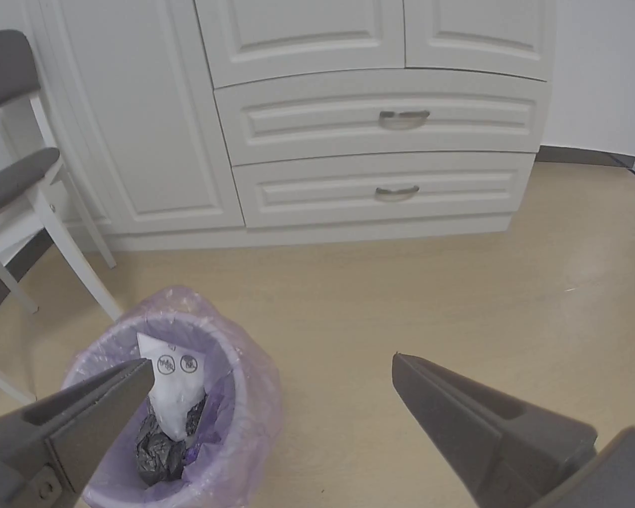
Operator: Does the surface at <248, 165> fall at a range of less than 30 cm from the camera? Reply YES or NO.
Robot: NO
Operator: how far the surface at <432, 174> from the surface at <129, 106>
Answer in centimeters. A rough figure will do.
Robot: Around 75 cm, point to point.
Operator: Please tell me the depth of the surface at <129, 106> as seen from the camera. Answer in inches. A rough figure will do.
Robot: Close to 17 in.
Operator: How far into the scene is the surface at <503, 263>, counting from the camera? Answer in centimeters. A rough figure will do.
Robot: About 66 cm.
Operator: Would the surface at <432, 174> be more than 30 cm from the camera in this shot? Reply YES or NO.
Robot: YES
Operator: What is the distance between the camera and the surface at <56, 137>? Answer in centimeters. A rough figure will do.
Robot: Roughly 44 cm from the viewpoint.
